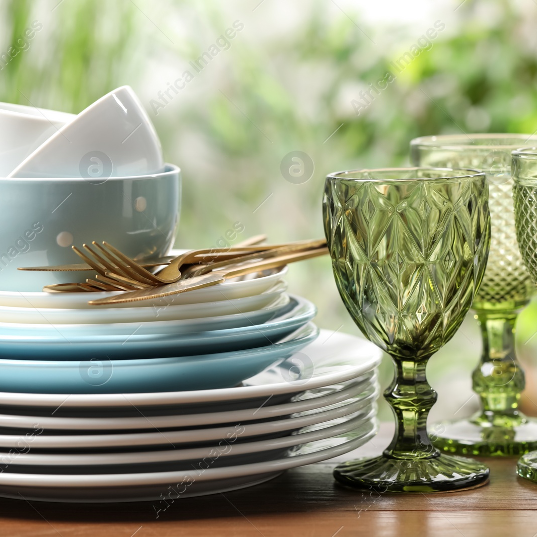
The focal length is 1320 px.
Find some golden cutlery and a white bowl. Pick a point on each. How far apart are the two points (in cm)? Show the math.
Golden cutlery: at (209, 279), depth: about 62.5 cm
White bowl: at (100, 144), depth: about 65.5 cm
Difference across the image: about 8.8 cm
Depth difference = 65.5 - 62.5 = 3.0 cm
Distance = sqrt(difference across the image^2 + depth difference^2) = sqrt(8.8^2 + 3.0^2) = 9.3 cm
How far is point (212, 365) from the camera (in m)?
0.61
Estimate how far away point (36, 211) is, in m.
0.64
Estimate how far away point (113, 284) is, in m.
0.63
